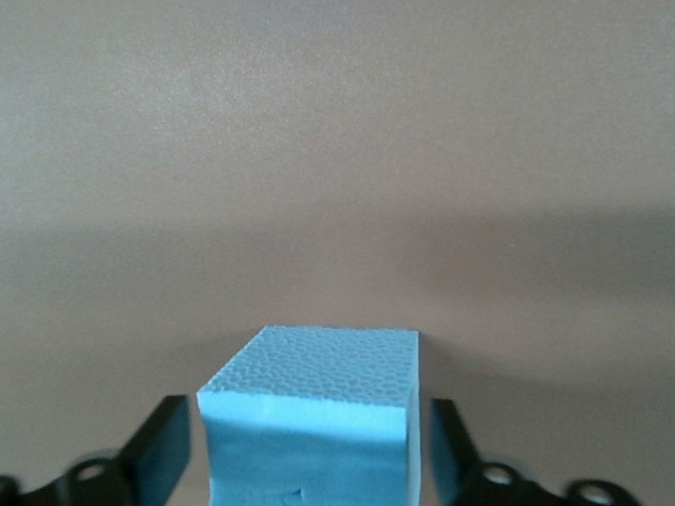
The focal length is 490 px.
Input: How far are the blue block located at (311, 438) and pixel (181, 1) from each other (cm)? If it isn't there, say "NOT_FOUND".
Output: 15.5
